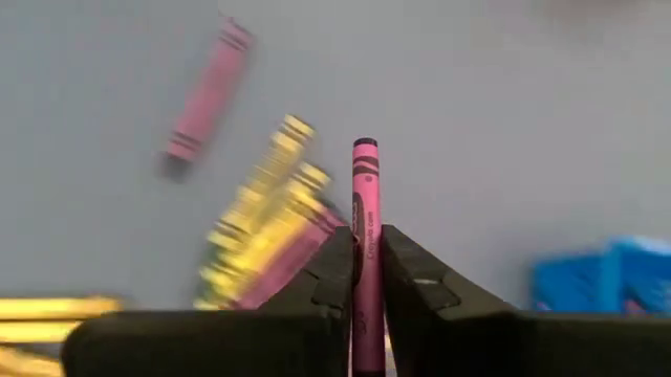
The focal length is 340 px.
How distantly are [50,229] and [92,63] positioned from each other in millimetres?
86

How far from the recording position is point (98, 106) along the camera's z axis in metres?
0.172

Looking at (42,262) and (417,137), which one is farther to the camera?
(417,137)

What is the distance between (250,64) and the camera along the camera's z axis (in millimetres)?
190

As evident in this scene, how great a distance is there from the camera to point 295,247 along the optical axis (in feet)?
0.578

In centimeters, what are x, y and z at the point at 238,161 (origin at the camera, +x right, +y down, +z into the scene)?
(-5.1, -1.3, 18.2)

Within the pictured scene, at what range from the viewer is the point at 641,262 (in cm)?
18.4

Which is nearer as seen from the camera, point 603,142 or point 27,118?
point 27,118

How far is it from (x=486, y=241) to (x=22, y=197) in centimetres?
24.6

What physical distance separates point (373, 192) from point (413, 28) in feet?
0.513

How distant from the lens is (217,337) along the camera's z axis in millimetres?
35

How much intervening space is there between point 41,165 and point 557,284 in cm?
27.1

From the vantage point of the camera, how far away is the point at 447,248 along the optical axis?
19.9cm

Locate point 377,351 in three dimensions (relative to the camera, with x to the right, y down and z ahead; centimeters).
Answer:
(1.0, 4.0, 8.2)

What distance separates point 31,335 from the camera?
0.487ft

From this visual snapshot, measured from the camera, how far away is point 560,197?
22.0 centimetres

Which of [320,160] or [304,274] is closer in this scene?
[304,274]

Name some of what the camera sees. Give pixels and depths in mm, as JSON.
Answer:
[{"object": "pink crayon", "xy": [365, 219], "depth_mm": 97}]
